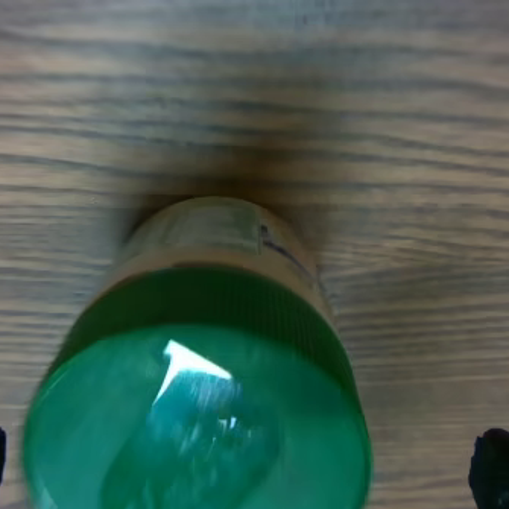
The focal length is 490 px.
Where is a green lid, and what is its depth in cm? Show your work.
Location: (198, 447)
Edge pixels: (31, 407), (359, 407)
Size in the image = 359 - 31 = 328 px
Real size ≈ 5.9 cm
Distance = focal length × real size / size in the image = 490 × 5.9 / 328 = 8.8 cm
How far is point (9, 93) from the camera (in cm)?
14.5
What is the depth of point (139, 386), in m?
0.084
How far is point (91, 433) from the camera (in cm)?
8.7
